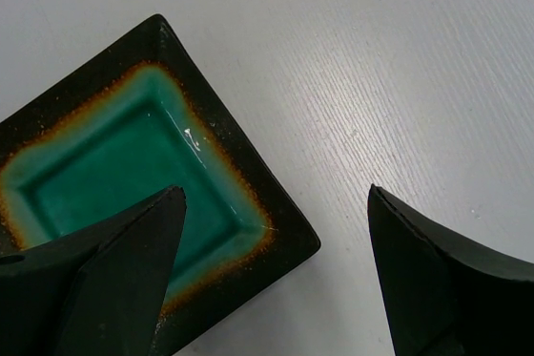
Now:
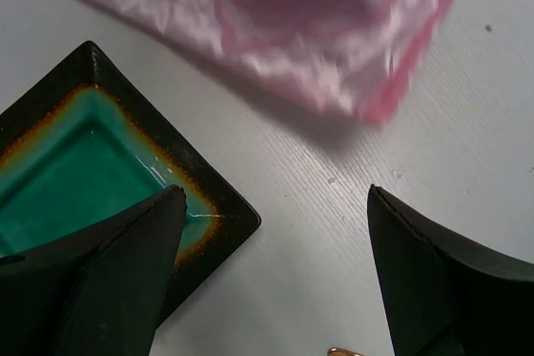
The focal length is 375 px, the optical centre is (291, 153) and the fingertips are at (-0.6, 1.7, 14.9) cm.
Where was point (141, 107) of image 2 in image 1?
[205, 96]
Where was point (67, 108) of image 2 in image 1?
[126, 84]
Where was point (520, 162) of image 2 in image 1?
out of view
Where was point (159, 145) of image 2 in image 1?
[220, 142]
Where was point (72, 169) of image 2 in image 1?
[124, 151]
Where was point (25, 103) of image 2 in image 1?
[83, 73]
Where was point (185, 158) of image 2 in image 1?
[245, 161]
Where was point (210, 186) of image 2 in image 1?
[268, 196]
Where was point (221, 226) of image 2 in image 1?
[275, 242]
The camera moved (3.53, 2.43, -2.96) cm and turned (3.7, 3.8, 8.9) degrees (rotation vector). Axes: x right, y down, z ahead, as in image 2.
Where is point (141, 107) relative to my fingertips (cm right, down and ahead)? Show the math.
Same point in image 1: (205, 96)
Lens distortion: small
Without the rotation = (205, 96) rotated by (-3.7, -3.8, -8.9) degrees = (173, 136)
Parallax in x = 173 - 141 = 32 px
Pixels from centre = 173 - 291 = -118 px
Depth = (focal length * move right - pixels from centre * move ahead) / parallax = (375 * 3.53 - (-118) * (-2.96)) / 32 = (1323.75 - 349.28) / 32 = 974.47 / 32 = 30.5 cm
Right of the camera = (x - centre x) * depth / focal length = (141 - 291) * 30.5 / 375 = -12.2 cm
Down from the camera = (y - centre y) * depth / focal length = (107 - 153) * 30.5 / 375 = -3.7 cm
From the fingertips = (right, down, depth) - fingertips = (-12.2, -3.7, 30.5) - (-0.6, 1.7, 14.9) = (-11.6, -5.4, 15.6) cm
Between the fingers? no
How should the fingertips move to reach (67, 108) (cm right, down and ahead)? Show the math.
Same point in image 1: (126, 84)
Lens distortion: small
Without the rotation = (126, 84) rotated by (-3.7, -3.8, -8.9) degrees = (90, 136)
Parallax in y = 136 - 108 = 28 px
Pixels from centre = 136 - 153 = -17 px
Depth = (focal length * move down - pixels from centre * move ahead) / parallax = (375 * 2.43 - (-17) * (-2.96)) / 28 = (911.25 - 50.32) / 28 = 860.93 / 28 = 30.7 cm
Right of the camera: about -18.5 cm
Down from the camera: about -3.8 cm
From the fingertips = (right, down, depth) - fingertips = (-18.5, -3.8, 30.7) - (-0.6, 1.7, 14.9) = (-17.9, -5.5, 15.8) cm
Between the fingers? no
